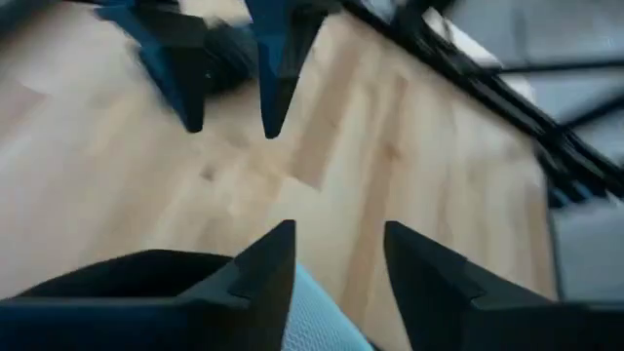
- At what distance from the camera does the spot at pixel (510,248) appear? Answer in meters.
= 0.466
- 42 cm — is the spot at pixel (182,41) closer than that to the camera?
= yes
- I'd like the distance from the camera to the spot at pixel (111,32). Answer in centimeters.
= 32.7
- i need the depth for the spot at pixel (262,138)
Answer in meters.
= 0.357
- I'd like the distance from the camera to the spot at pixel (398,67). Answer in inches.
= 20.5
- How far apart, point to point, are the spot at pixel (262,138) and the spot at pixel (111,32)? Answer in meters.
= 0.190
